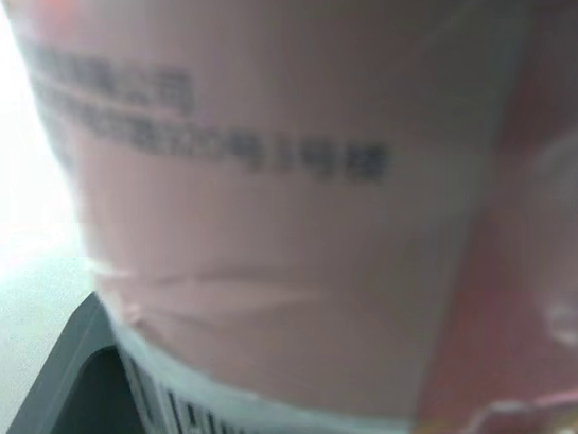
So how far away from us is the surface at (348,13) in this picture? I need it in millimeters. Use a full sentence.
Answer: In camera coordinates, the surface at (348,13) has a depth of 82 mm.
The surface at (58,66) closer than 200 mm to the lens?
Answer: yes
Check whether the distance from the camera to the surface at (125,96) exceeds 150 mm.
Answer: no
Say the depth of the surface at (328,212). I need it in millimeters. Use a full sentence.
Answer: The picture puts the surface at (328,212) at a depth of 92 mm.
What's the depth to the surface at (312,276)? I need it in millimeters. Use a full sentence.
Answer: The surface at (312,276) has a depth from the camera of 91 mm.
